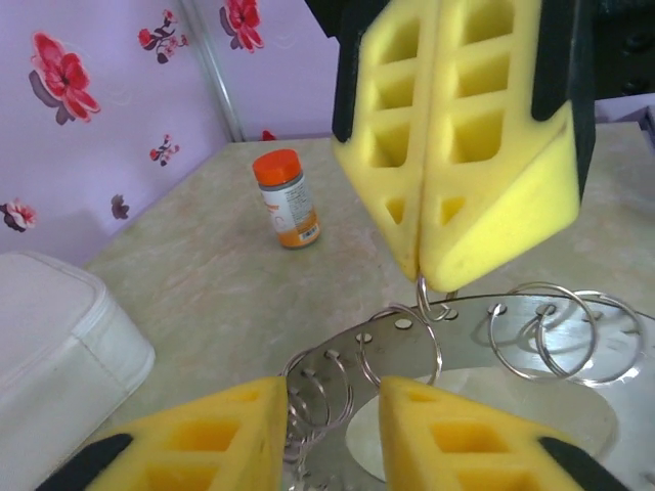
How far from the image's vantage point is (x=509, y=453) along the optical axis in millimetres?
60

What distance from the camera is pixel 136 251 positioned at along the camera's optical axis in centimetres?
57.2

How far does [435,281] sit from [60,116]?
0.65 m

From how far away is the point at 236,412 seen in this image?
0.07 meters

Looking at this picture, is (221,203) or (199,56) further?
(199,56)

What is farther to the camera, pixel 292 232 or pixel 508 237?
pixel 292 232

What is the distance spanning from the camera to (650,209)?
403 mm

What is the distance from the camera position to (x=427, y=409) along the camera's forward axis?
0.07 m

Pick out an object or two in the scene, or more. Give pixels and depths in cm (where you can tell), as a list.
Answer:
- keyring (492,329)
- orange-capped bottle (288,199): 44.5 cm

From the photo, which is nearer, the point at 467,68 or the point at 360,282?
the point at 467,68

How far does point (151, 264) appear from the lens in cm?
53.5

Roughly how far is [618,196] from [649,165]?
0.08 metres

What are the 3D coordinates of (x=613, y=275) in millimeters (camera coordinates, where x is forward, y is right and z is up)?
(348, 250, -27)

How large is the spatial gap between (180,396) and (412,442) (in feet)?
1.11

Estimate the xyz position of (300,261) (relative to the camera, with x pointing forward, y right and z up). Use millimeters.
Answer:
(468, -32, -19)

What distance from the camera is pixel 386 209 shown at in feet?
0.29

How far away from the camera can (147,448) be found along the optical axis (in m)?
0.06

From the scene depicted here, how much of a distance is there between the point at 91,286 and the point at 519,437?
14.91 inches
